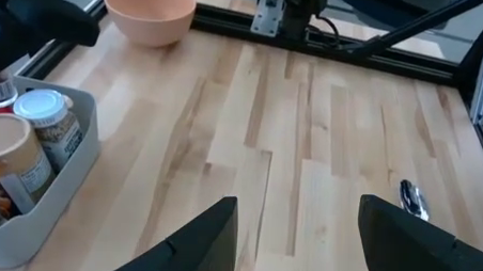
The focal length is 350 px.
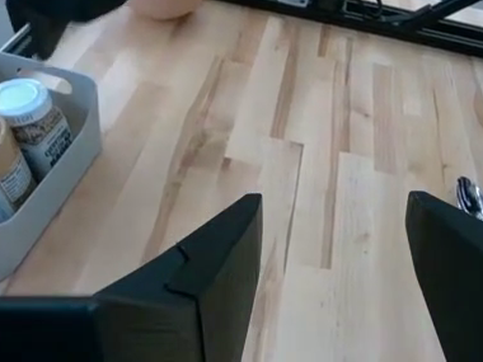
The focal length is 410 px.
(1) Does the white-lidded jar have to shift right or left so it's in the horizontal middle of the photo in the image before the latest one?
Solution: right
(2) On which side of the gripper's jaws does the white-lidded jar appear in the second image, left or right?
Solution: left
